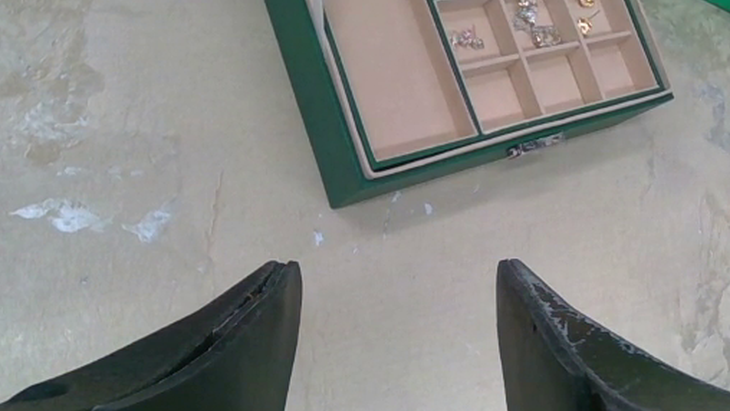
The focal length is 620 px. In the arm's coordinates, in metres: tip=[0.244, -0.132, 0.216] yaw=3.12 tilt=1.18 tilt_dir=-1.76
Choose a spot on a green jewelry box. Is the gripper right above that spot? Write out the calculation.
Green jewelry box: at (484, 55)
Spot straight below the gripper: (264, 325)
Offset right in the image ~ 0.112 m
Offset up in the image ~ 0.161 m
Image right, in the arm's axes = (cos(yaw), sin(yaw)) = (cos(3.12), sin(3.12)) = (-1.000, 0.022)
Image up, in the arm's axes = (-sin(yaw), cos(yaw)) = (-0.022, -1.000)
Move = offset right * image right + offset up * image up = 0.112 * (-1.000, 0.022) + 0.161 * (-0.022, -1.000) = (-0.116, -0.159) m
Goal = tip + move = (0.244, -0.132) + (-0.116, -0.159) = (0.128, -0.291) m
Length of the move = sqrt((-0.116)**2 + (-0.159)**2) = 0.197 m
Lined up (within 0.02 m)? 0.197 >= 0.02, so no
